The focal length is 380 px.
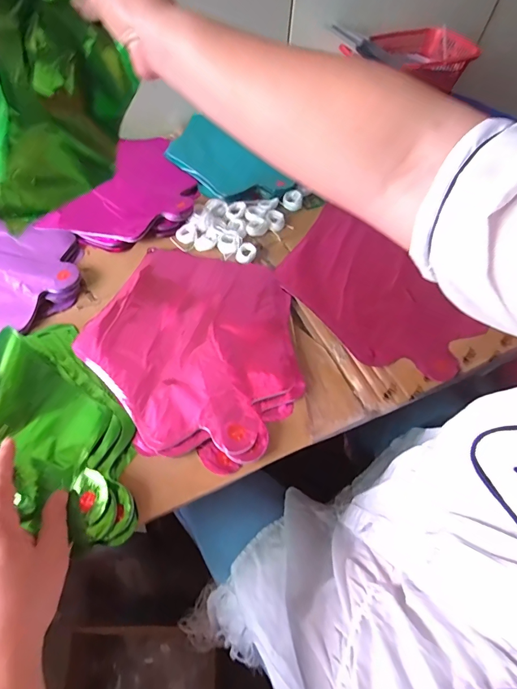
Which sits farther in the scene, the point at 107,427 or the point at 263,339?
the point at 263,339

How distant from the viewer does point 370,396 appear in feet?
1.378

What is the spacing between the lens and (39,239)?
0.466m

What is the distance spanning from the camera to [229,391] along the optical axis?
0.386 metres

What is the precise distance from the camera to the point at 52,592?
275 mm

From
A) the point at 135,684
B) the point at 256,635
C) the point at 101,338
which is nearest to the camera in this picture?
the point at 101,338

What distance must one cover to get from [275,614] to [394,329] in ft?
1.139

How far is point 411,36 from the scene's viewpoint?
2.443 feet

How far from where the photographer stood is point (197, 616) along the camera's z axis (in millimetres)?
694

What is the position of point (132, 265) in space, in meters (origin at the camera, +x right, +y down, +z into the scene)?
(-0.166, -0.104, 0.467)

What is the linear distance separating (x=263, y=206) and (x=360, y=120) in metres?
0.298

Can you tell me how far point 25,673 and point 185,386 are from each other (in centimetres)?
22.7

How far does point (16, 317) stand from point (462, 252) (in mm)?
446

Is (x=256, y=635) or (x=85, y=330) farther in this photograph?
(x=256, y=635)

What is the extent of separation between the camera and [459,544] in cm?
25.8

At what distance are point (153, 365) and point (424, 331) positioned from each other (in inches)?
12.22

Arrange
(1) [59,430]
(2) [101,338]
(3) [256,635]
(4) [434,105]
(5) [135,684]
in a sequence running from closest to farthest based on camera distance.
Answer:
(4) [434,105]
(1) [59,430]
(2) [101,338]
(3) [256,635]
(5) [135,684]

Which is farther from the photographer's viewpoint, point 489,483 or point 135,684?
point 135,684

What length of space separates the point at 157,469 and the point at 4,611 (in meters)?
0.147

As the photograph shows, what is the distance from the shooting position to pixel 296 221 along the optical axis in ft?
1.685

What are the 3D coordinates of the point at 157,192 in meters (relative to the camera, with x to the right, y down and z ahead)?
(-0.152, -0.230, 0.530)

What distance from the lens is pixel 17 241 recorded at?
1.526 ft

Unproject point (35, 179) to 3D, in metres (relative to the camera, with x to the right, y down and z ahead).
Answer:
(-0.231, -0.171, 0.349)
